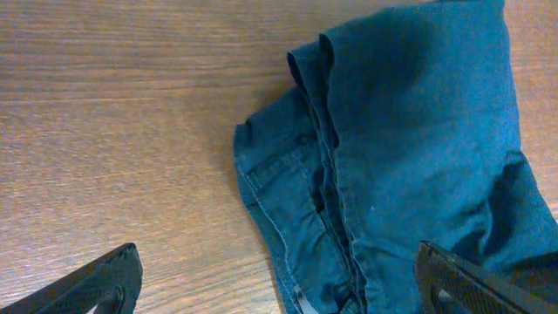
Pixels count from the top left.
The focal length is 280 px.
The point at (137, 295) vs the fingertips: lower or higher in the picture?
lower
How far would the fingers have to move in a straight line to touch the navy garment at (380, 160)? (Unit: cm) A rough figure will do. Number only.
15
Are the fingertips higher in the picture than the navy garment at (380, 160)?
no
